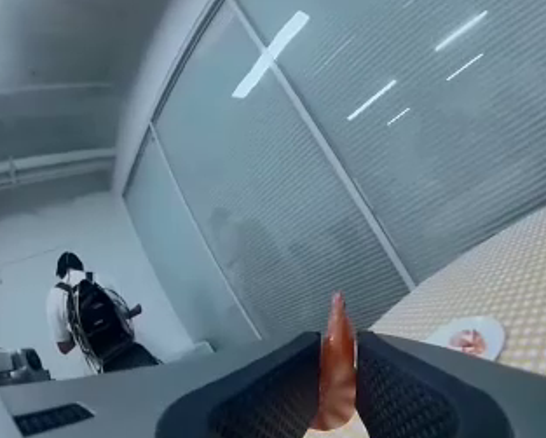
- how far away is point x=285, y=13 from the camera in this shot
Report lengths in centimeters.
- 96.2 centimeters
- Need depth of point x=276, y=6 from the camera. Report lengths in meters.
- 0.981 meters
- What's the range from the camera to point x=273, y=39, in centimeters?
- 103.6 centimeters
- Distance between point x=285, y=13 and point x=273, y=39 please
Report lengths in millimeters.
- 126 millimeters
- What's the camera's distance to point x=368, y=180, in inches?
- 35.8 inches
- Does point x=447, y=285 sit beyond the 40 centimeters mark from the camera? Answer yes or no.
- yes
